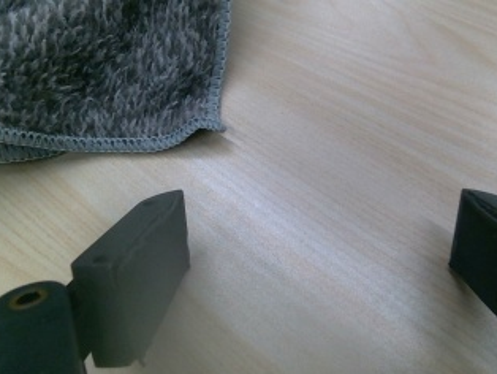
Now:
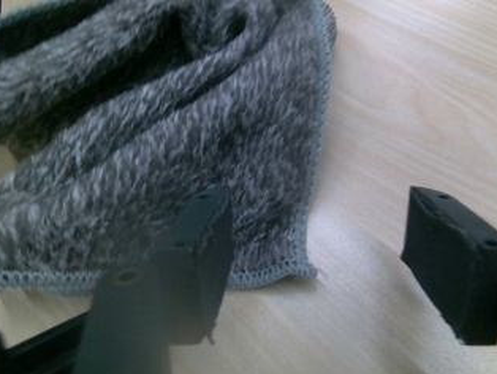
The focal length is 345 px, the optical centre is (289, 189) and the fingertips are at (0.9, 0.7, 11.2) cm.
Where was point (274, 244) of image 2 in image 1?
[186, 109]
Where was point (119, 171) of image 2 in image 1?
[14, 26]
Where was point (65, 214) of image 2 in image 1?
out of view
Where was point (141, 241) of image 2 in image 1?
[48, 103]
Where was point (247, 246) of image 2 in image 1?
[160, 112]
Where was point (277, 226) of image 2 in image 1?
[190, 96]
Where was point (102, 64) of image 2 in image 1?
out of view
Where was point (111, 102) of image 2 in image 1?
out of view
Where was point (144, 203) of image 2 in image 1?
[47, 61]
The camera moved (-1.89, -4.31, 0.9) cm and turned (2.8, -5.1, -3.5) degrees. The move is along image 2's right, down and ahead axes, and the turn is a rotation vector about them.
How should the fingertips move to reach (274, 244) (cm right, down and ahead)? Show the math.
Match in image 1: (186, 109)
Lens distortion: small
Without the rotation = (186, 109) rotated by (-2.8, 5.1, 3.5) degrees = (224, 123)
Shift in y = 123 - 244 = -121 px
Pixels from centre = 123 - 189 = -66 px
Depth = (focal length * move down - pixels from centre * move ahead) / shift = (345 * (-4.31) - (-66) * 0.9) / (-121) = (-1486.95 - (-59.4)) / (-121) = -1427.55 / (-121) = 11.8 cm
Right of the camera = (x - centre x) * depth / focal length = (274 - 289) * 11.8 / 345 = -0.5 cm
Down from the camera = (y - centre y) * depth / focal length = (244 - 189) * 11.8 / 345 = 1.9 cm
From the fingertips = (right, down, depth) - fingertips = (-0.5, 1.9, 11.8) - (0.9, 0.7, 11.2) = (-1.4, 1.2, 0.6) cm
Between the fingers? maybe
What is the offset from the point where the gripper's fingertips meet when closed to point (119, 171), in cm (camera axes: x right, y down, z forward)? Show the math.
Match in image 1: (14, 26)
Lens distortion: small
Without the rotation = (14, 26) rotated by (-2.8, 5.1, 3.5) degrees = (75, 41)
Shift in y = 41 - 171 = -130 px
Pixels from centre = 41 - 189 = -148 px
Depth = (focal length * move down - pixels from centre * move ahead) / shift = (345 * (-4.31) - (-148) * 0.9) / (-130) = (-1486.95 - (-133.2)) / (-130) = -1353.75 / (-130) = 10.4 cm
Right of the camera = (x - centre x) * depth / focal length = (119 - 289) * 10.4 / 345 = -5.1 cm
Down from the camera = (y - centre y) * depth / focal length = (171 - 189) * 10.4 / 345 = -0.5 cm
From the fingertips = (right, down, depth) - fingertips = (-5.1, -0.5, 10.4) - (0.9, 0.7, 11.2) = (-6.0, -1.2, -0.8) cm
Between the fingers? no
